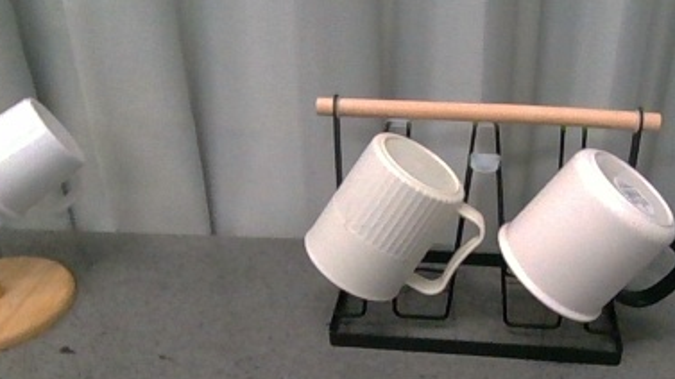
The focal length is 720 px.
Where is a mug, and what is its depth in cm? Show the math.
Pixel: (396, 199)
Edge pixels: (352, 294), (444, 165)
Apparent size = sqrt((444 - 352)**2 + (294 - 165)**2) = 158 px
True size ~ 11.4 cm
Distance = focal length * true size / apparent size = 720 * 11.4 / 158 = 51.9 cm
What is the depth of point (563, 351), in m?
0.54
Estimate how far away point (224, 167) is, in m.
0.69
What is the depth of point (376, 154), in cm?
48.2
